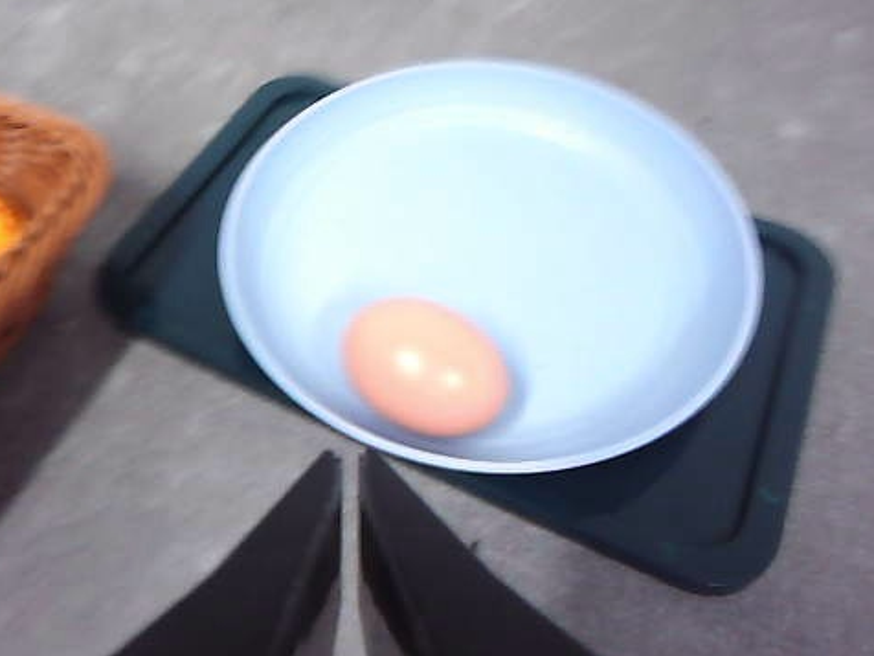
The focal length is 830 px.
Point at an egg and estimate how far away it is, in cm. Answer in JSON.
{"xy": [417, 361], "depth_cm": 26.6}
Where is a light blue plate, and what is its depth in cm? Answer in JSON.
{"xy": [520, 195], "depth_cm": 35.4}
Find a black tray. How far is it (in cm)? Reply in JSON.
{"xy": [687, 508], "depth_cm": 27.5}
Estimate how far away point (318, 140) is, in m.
0.358
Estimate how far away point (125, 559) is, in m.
0.273
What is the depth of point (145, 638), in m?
0.074
